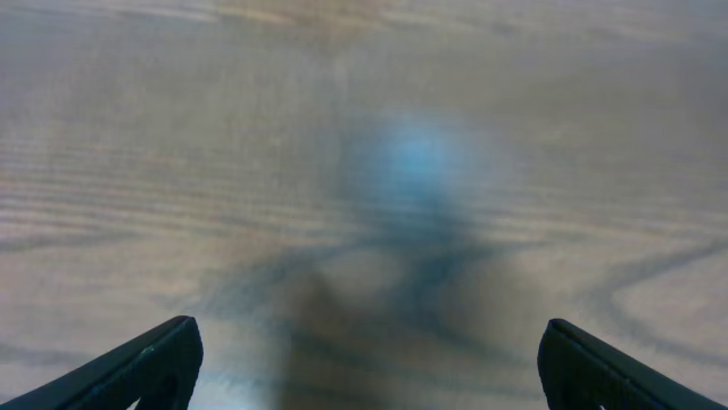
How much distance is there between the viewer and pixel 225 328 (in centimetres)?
19.0

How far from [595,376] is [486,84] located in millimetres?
237

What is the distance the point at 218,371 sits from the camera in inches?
7.13

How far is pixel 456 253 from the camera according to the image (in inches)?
8.42

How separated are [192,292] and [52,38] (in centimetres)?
22.9

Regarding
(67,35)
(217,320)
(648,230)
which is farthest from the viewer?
(67,35)

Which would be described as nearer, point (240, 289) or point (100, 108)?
point (240, 289)

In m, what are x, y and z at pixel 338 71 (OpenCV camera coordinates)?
(-0.021, -0.098, 0.269)

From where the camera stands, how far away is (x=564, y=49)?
11.48 inches

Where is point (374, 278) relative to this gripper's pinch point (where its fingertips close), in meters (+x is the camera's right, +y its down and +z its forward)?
(0.005, 0.006, 0.110)

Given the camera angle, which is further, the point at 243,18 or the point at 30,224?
the point at 243,18

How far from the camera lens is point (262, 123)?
0.804 ft

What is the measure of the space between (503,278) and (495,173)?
69 millimetres

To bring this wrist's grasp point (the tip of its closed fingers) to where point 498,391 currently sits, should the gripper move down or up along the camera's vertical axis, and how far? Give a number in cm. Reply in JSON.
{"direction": "down", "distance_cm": 5.9}

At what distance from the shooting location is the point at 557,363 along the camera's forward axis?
0.087 meters

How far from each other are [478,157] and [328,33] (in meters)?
0.151

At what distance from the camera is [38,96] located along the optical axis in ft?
0.807

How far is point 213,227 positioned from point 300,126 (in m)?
0.085

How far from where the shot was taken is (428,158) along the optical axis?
240 mm

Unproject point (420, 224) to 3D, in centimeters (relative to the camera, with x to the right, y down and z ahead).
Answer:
(3.2, 1.1, 22.0)

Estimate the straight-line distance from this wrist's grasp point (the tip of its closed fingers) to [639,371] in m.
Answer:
0.058

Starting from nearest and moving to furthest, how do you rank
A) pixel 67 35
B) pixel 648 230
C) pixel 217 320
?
pixel 217 320 < pixel 648 230 < pixel 67 35

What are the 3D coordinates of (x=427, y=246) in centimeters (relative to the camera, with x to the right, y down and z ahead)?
(3.5, 2.3, 21.5)

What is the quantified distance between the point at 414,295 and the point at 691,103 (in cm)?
26.2

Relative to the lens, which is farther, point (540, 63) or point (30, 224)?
point (540, 63)

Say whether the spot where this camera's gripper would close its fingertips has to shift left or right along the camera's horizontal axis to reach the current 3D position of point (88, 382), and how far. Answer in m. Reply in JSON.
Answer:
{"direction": "left", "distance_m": 0.045}

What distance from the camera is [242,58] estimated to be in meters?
0.269
